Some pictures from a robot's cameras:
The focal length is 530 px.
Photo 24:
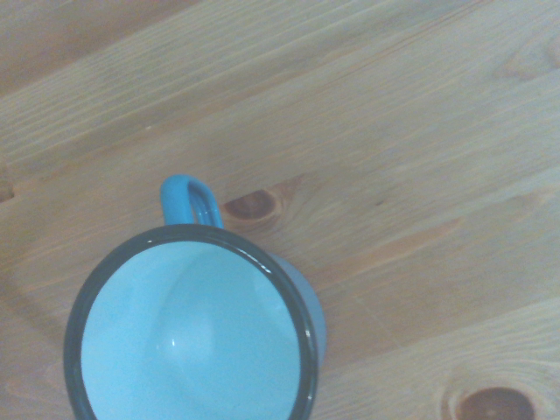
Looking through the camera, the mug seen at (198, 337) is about 9.9 inches away.
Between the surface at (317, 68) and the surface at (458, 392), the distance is 6.5 inches.
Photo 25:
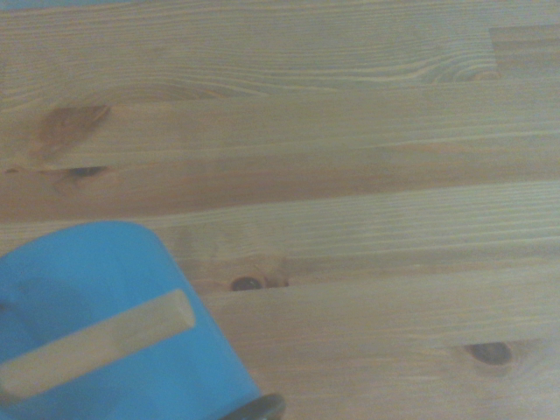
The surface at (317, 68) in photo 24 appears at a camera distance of 10.4 inches.
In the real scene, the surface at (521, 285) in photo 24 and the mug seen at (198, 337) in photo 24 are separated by 5.8 inches, point to point.
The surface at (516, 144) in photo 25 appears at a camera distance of 14.6 inches.
